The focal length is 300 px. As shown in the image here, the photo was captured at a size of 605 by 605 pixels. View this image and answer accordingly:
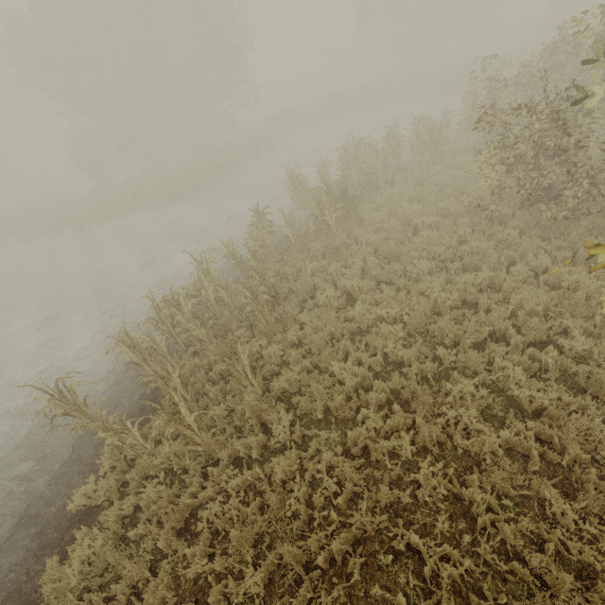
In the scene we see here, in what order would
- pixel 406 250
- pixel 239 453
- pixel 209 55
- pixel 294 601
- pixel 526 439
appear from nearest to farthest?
pixel 294 601
pixel 526 439
pixel 239 453
pixel 406 250
pixel 209 55

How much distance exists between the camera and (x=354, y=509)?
4523 millimetres

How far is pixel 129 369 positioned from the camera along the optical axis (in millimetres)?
8617

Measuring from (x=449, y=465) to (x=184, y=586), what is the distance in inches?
169

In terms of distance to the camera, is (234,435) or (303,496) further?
(234,435)

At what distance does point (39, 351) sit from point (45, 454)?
18.0 ft

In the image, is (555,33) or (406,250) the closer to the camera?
(406,250)

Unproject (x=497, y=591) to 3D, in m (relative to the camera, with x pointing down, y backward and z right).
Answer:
(3.37, -3.53, 2.28)

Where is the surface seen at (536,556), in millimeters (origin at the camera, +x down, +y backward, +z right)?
(2978, -3549, 2745)

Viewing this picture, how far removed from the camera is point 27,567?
522 cm

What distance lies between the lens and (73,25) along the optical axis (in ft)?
68.9

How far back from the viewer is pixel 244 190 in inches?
744

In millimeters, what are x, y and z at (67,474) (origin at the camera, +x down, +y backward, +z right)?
(3673, -6477, -5029)

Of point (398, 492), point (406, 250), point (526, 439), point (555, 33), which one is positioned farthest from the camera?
point (555, 33)

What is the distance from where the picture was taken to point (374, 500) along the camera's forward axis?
4.48 m

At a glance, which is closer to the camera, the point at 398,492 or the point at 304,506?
the point at 398,492

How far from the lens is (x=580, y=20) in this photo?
16.1 feet

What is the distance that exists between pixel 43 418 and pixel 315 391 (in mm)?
7743

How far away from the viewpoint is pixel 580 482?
405cm

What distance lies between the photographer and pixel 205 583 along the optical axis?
4.34 m

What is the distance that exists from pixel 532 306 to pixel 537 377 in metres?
1.52
